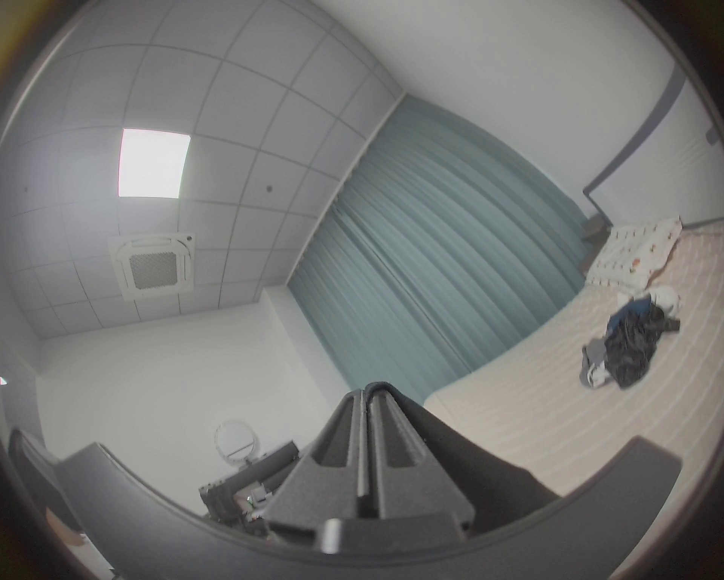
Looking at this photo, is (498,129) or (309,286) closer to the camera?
(498,129)

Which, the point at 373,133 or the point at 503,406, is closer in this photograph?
the point at 503,406

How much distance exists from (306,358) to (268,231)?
1810mm

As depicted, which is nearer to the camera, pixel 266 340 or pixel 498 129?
pixel 498 129

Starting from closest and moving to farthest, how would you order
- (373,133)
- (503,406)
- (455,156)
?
(503,406) → (455,156) → (373,133)

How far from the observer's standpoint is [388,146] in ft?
6.328

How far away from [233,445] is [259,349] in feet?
4.598

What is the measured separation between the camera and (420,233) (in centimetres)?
187.1

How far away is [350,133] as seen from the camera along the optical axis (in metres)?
1.831

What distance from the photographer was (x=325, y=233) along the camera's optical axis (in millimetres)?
2671

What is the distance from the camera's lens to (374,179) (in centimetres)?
209.9

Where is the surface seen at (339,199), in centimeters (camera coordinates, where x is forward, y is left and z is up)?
(245.5, 28.8, 120.6)

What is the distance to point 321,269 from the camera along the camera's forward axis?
280.3 cm

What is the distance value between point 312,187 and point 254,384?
8.819 ft

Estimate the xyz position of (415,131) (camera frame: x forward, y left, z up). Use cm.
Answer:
(170.9, -58.8, 170.2)

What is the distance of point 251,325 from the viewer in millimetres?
2895

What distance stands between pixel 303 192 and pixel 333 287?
1.291m

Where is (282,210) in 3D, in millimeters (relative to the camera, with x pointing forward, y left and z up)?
(2175, 952, 970)

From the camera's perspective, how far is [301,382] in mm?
2668

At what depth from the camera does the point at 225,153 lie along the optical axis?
1274mm

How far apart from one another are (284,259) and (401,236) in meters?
1.836

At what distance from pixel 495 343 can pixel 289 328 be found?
2677mm

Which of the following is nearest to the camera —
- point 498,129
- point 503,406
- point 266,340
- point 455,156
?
point 503,406
